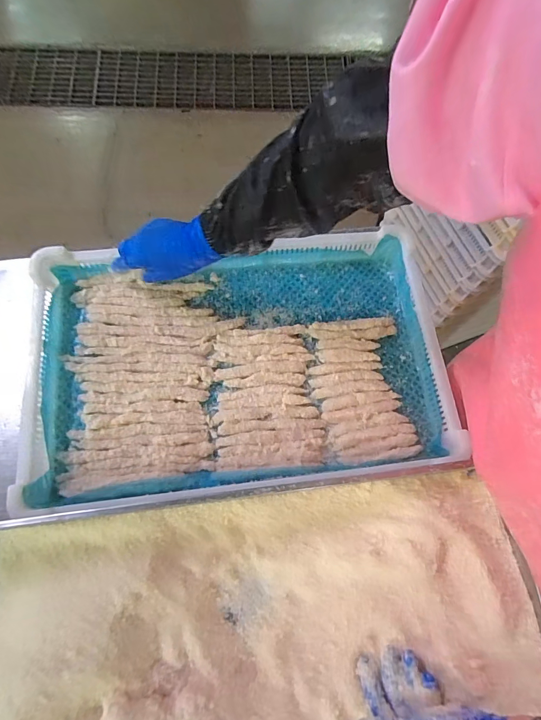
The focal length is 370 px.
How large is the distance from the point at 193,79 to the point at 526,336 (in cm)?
223.7

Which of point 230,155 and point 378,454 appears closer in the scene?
point 378,454

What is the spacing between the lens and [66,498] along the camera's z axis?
1.585ft

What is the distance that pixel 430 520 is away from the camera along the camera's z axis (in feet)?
1.461

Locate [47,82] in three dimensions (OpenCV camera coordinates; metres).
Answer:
(-1.036, -1.290, 1.928)

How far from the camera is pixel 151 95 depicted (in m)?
1.988

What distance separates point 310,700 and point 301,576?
12.8 centimetres

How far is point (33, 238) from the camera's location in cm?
158.5

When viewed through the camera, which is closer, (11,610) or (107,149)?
(11,610)

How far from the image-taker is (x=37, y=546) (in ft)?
1.568

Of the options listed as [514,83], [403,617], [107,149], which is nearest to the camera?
[514,83]

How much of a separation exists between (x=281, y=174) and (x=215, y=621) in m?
0.522

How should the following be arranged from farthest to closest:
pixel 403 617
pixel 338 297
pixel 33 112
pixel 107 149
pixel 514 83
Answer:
pixel 33 112 → pixel 107 149 → pixel 338 297 → pixel 403 617 → pixel 514 83

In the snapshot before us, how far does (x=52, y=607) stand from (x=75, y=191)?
1814mm

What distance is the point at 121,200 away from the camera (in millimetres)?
1674

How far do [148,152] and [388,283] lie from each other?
4.917 feet

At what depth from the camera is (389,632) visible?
1.345ft

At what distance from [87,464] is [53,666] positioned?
22.2 centimetres

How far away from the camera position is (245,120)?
185.2cm

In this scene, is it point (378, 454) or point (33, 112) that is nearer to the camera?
point (378, 454)

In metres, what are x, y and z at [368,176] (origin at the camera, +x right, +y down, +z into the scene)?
(0.088, -0.160, 0.338)

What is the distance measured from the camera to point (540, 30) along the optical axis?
179mm

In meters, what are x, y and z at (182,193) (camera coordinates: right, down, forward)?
(-0.375, -0.716, 1.718)
